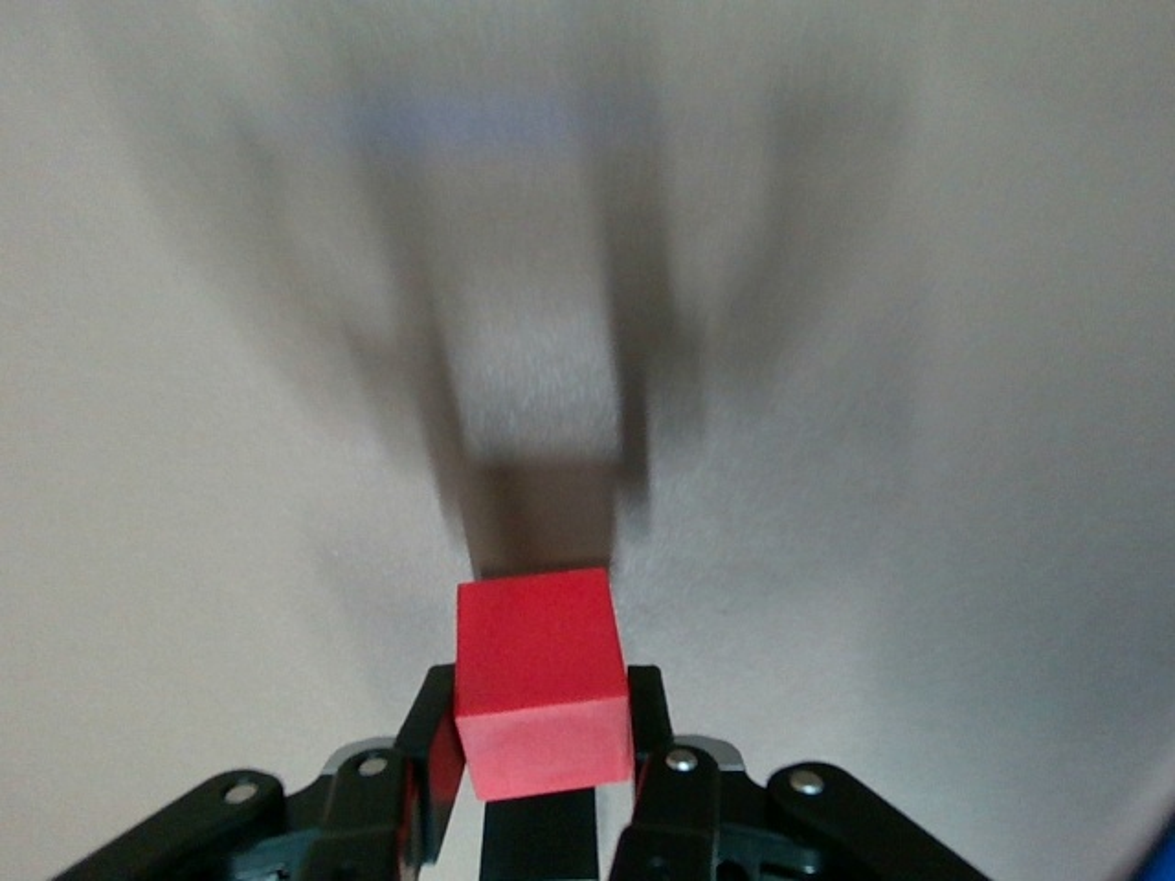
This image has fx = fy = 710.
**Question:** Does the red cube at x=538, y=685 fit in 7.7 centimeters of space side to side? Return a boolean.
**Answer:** True

